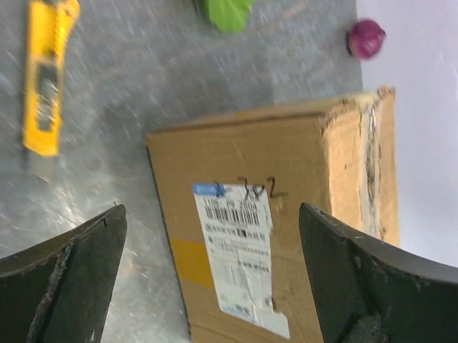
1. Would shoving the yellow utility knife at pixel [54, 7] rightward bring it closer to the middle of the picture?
Yes.
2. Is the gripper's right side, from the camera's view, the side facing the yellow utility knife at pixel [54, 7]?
No.
